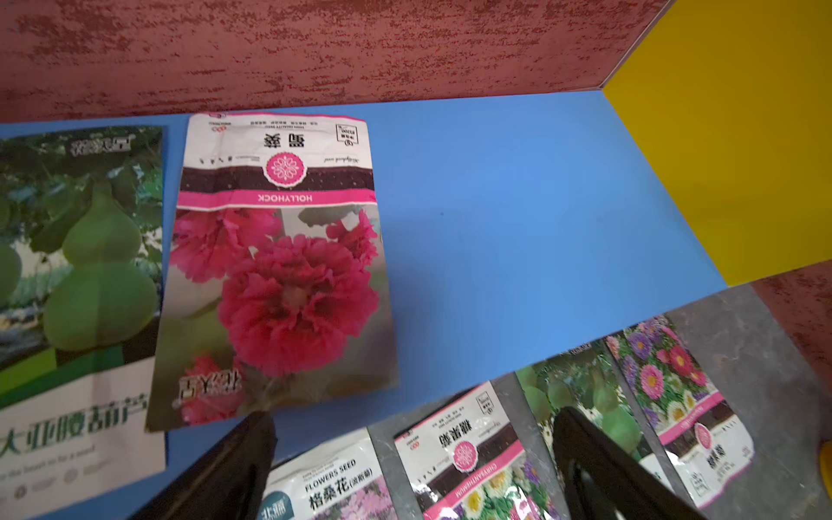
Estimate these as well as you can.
[INFO] gripper tip distance to the hollyhock bag at (279, 270): 10.7 centimeters
[INFO] the gourd bag at (81, 270) left-right relation to gripper: Left
[INFO] the gourd bag at (81, 270) depth along approach from the jaw tips: 6.0 centimeters
